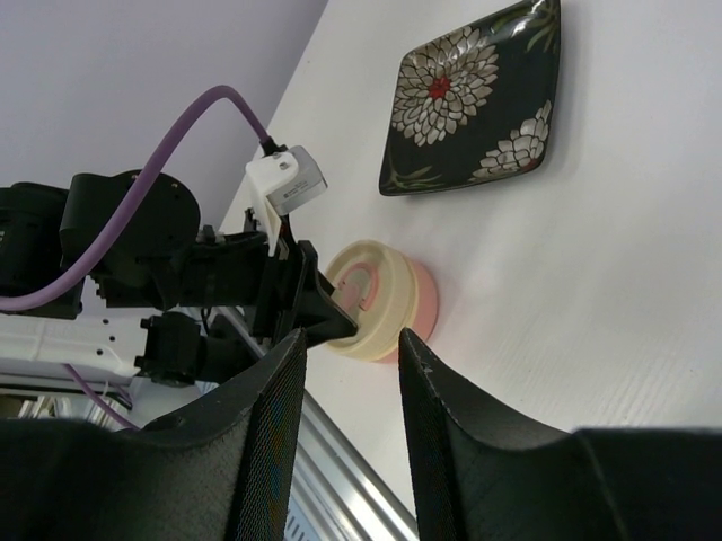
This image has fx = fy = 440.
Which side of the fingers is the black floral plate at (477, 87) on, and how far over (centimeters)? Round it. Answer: right: 13 cm
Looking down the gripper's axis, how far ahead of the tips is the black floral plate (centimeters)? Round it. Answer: roughly 37 cm
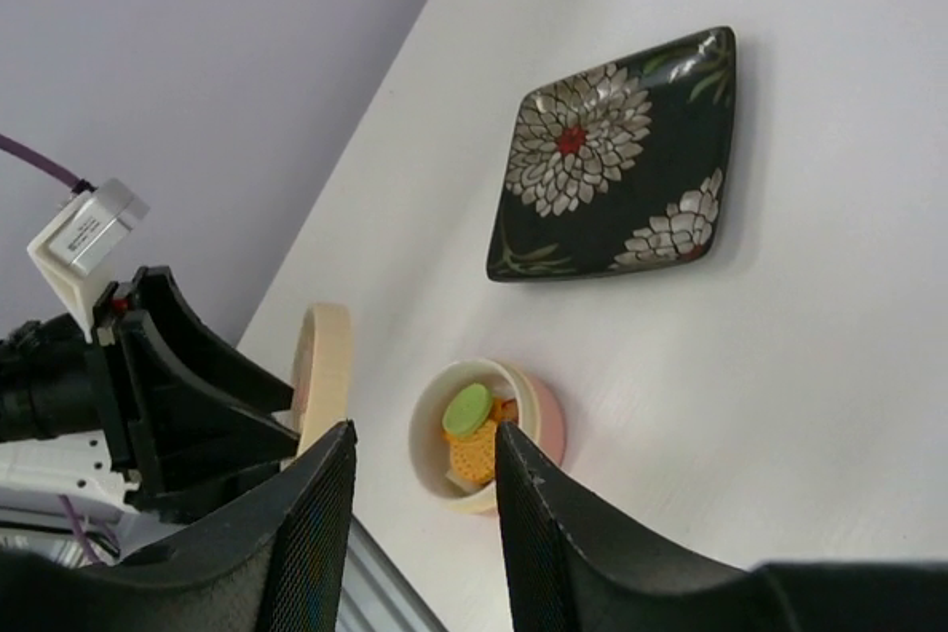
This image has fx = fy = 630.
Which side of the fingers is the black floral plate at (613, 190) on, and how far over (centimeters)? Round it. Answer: right: 14 cm
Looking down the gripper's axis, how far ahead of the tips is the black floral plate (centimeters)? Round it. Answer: roughly 33 cm
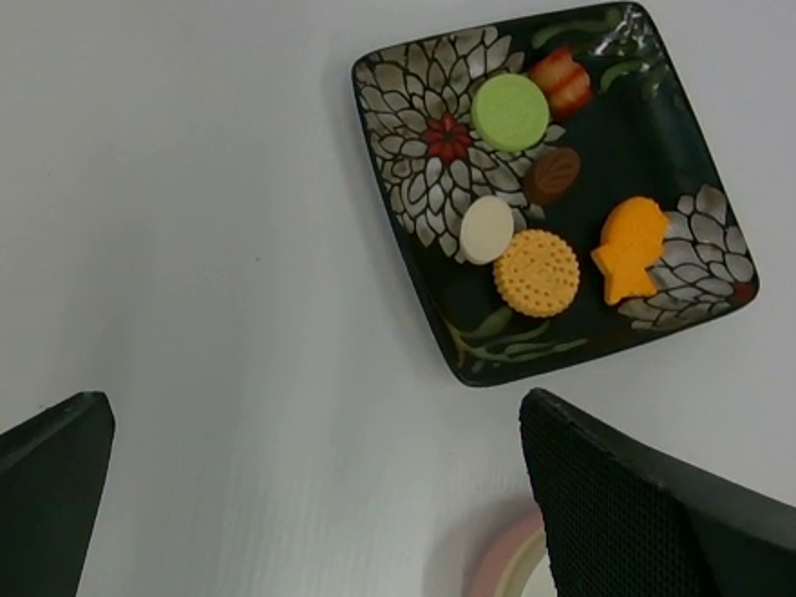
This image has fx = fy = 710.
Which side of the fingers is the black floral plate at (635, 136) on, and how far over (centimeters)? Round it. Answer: right: 19 cm
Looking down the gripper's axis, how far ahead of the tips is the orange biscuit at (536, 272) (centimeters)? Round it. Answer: roughly 18 cm
